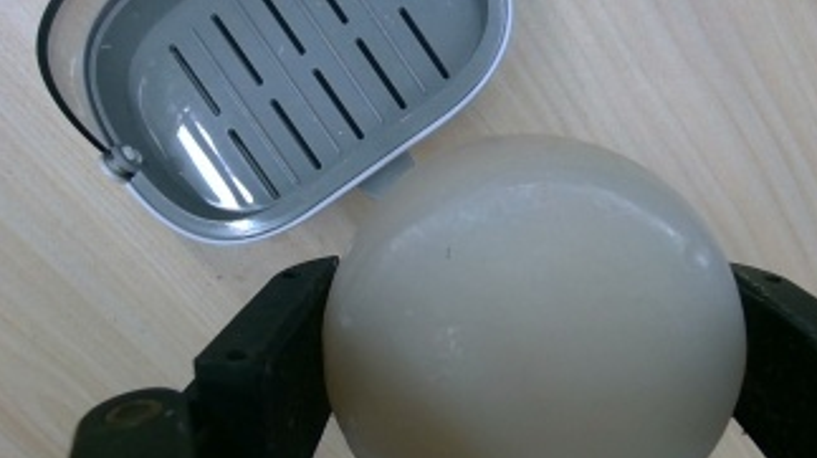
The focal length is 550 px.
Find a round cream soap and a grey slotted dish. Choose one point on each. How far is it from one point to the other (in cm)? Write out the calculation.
Round cream soap: at (532, 330), depth ≈ 7.6 cm
Grey slotted dish: at (249, 74), depth ≈ 18.9 cm
Difference in the image plane ≈ 11.3 cm
Depth difference = 18.9 − 7.6 = 11.3 cm
Straight-line distance = √(difference in the image plane² + depth difference²) = √(11.3² + 11.3²) = 16.0 cm
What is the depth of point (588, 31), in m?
0.210
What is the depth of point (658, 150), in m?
0.226
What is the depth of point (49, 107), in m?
0.194
